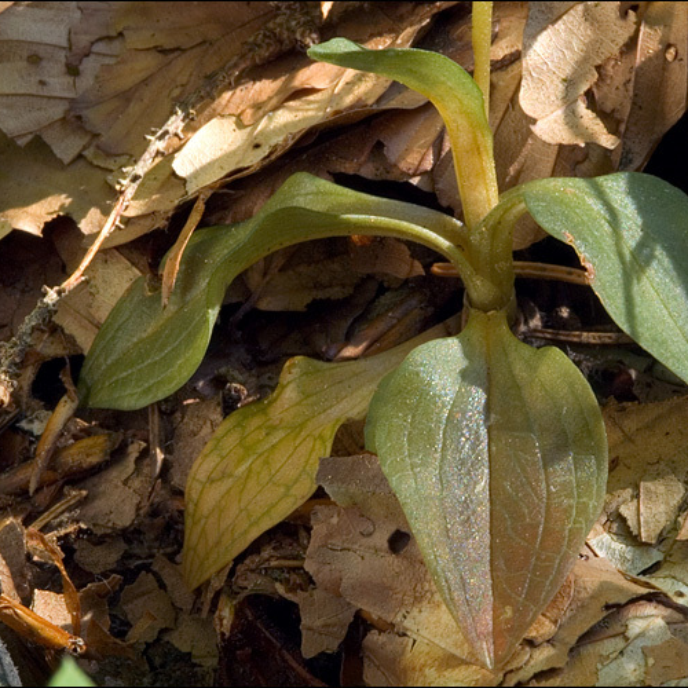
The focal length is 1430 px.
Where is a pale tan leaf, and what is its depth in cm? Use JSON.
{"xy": [416, 593], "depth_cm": 19.2}
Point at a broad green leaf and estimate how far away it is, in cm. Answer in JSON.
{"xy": [204, 280], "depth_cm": 21.9}
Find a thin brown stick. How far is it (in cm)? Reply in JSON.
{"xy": [526, 271], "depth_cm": 22.4}
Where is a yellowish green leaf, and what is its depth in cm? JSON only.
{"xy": [493, 472], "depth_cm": 19.0}
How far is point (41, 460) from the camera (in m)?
0.222
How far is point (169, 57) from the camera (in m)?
0.257
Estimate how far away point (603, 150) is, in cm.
21.8
